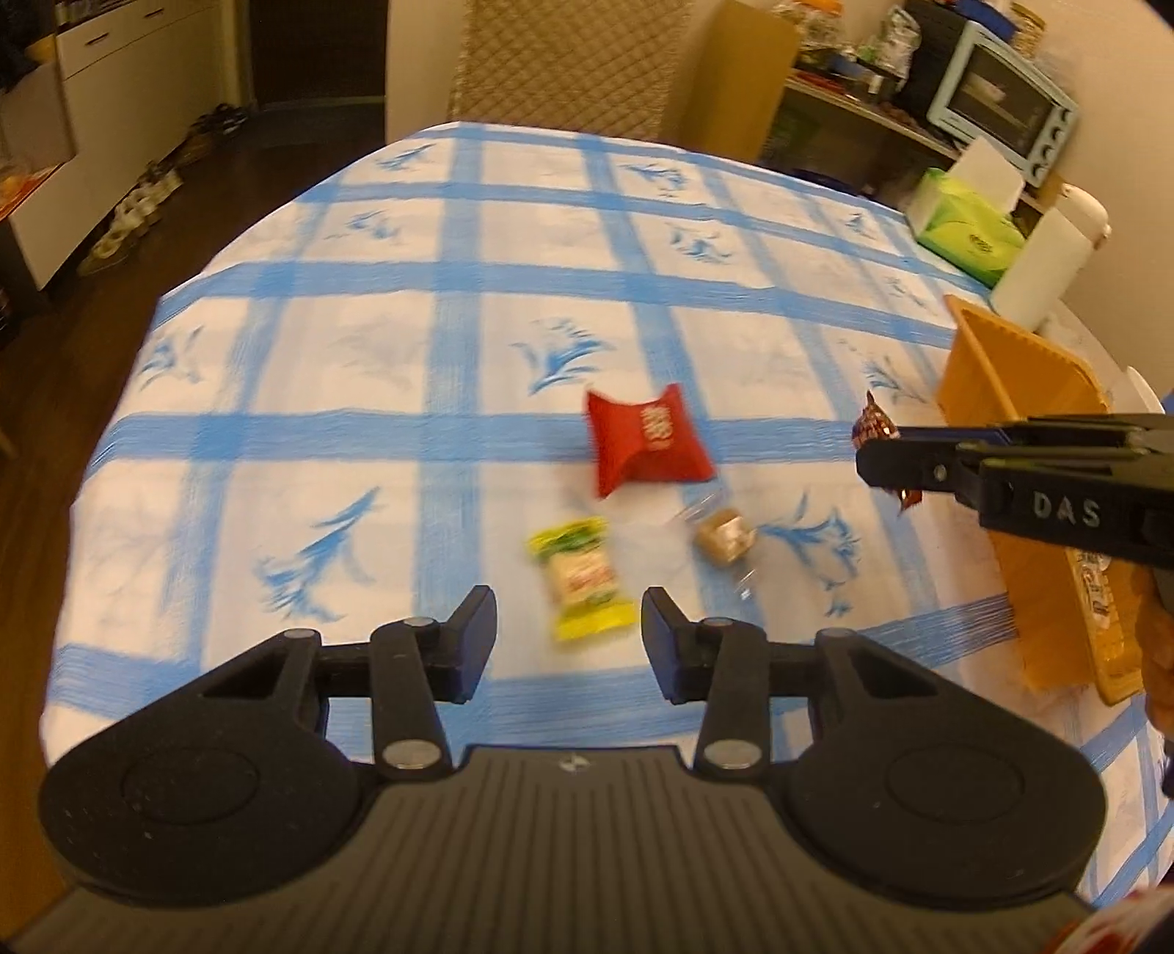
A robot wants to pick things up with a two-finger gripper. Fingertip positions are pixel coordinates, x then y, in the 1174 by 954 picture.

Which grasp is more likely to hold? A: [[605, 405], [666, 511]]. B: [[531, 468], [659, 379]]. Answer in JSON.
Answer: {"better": "A", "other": "slips"}

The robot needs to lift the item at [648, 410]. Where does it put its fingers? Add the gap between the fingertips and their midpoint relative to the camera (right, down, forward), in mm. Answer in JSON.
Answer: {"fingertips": [[572, 506], [690, 403]], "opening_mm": 88, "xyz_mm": [29, -7, 244]}

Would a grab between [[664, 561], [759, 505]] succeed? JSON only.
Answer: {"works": true}

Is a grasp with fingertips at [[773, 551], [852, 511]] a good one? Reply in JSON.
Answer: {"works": false, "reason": "misses"}

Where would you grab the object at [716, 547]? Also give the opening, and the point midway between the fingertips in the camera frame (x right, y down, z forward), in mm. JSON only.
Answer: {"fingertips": [[688, 566], [753, 517]], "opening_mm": 44, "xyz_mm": [65, 33, 230]}

